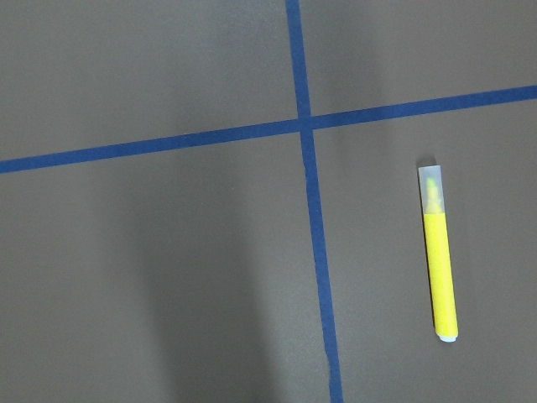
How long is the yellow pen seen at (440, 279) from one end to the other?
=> 13.4 cm
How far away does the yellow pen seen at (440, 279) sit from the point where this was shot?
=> 29.4 cm
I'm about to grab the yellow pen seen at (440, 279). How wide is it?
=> 1.6 cm
